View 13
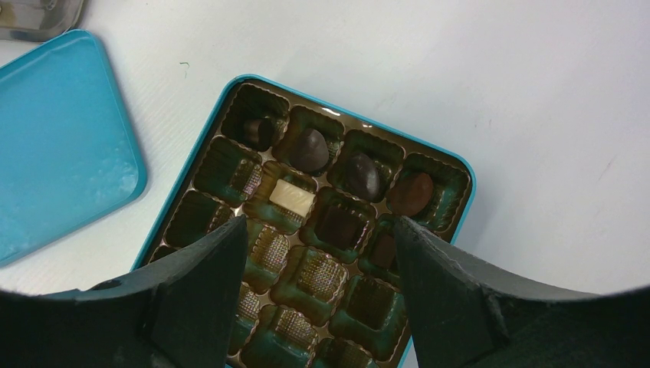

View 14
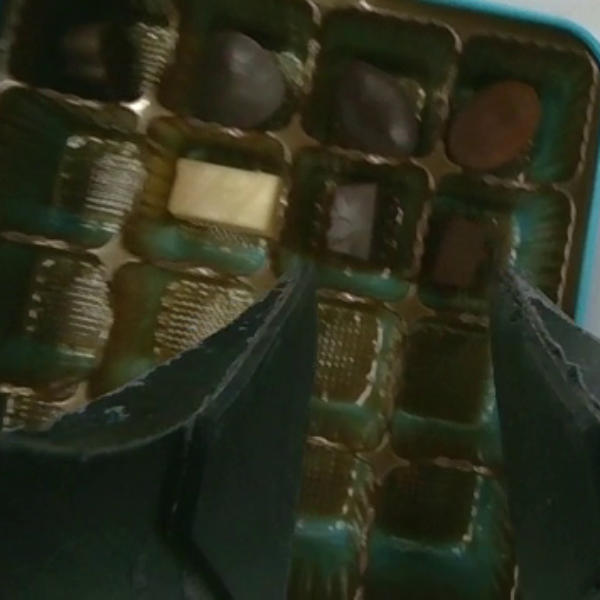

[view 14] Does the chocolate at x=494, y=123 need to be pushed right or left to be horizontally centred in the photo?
left

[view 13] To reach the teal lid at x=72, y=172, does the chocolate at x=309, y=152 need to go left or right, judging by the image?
left

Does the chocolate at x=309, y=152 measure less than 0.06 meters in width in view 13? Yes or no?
yes

